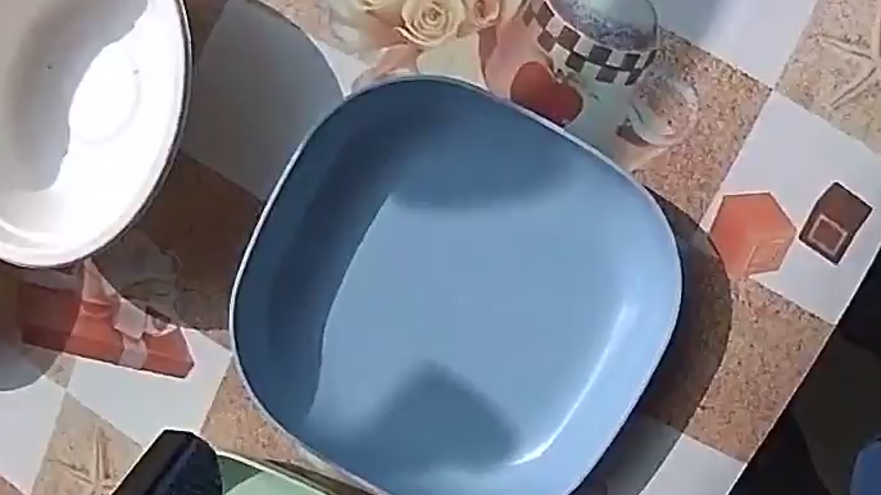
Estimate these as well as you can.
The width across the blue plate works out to 6 inches.
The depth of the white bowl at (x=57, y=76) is 11 inches.
